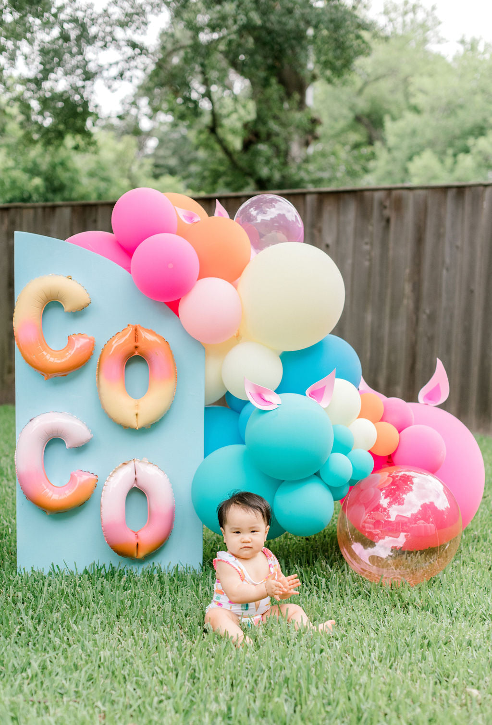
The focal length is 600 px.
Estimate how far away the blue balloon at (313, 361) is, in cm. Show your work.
Opposite edges: (277, 387), (361, 376)
True size ≈ 35.5 cm
Apparent size = sqrt((361 - 277)^2 + (387 - 376)^2) = 85 px
Distance = focal length * true size / apparent size = 600 * 35.5 / 85 = 250.6 cm
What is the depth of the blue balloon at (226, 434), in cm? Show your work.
Opposite edges: (205, 407), (204, 458)
True size ≈ 21.9 cm
Apparent size = sqrt((205 - 204)^2 + (458 - 407)^2) = 51 px
Distance = focal length * true size / apparent size = 600 * 21.9 / 51 = 257.6 cm
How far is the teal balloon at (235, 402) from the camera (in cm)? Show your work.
Opposite edges: (224, 395), (246, 404)
True size ≈ 10.3 cm
Apparent size = sqrt((246 - 224)^2 + (404 - 395)^2) = 24 px
Distance = focal length * true size / apparent size = 600 * 10.3 / 24 = 257.5 cm
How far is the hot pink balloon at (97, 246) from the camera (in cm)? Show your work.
Opposite edges: (66, 239), (130, 271)
True size ≈ 30.6 cm
Apparent size = sqrt((130 - 66)^2 + (271 - 239)^2) = 72 px
Distance = focal length * true size / apparent size = 600 * 30.6 / 72 = 255.0 cm
